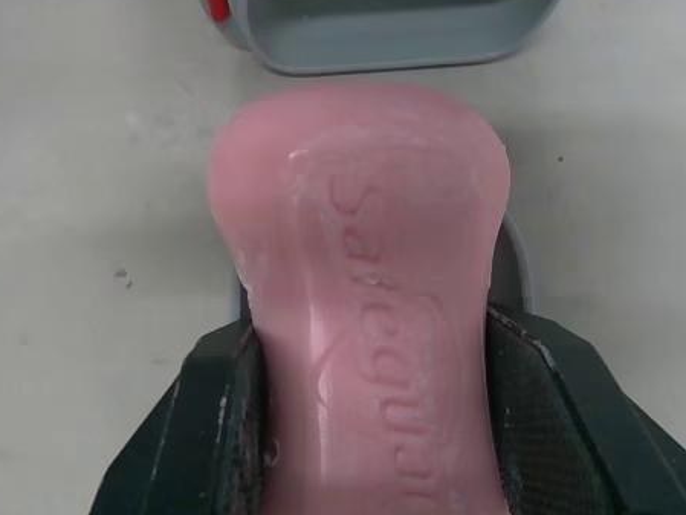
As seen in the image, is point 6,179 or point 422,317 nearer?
point 422,317

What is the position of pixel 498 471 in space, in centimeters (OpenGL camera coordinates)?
(2.1, -3.0, -8.2)

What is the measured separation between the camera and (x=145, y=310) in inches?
4.61

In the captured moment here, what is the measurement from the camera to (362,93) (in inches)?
3.32

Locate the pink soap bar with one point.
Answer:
(367, 303)

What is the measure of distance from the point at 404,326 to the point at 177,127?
0.252 feet

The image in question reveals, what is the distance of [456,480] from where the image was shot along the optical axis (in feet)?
0.256

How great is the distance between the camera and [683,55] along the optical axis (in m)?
0.140

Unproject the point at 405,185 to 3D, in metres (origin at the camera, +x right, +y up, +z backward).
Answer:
(0.008, 0.009, -0.081)

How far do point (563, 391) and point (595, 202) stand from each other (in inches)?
2.81

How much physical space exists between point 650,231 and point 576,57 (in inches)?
1.72

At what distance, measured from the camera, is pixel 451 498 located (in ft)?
0.254

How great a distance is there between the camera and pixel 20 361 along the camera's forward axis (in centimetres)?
11.3

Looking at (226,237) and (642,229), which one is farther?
(642,229)

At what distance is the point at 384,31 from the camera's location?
129mm

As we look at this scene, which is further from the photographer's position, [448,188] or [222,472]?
[448,188]

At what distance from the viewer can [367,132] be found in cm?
8.1

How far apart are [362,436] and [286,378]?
0.013 m
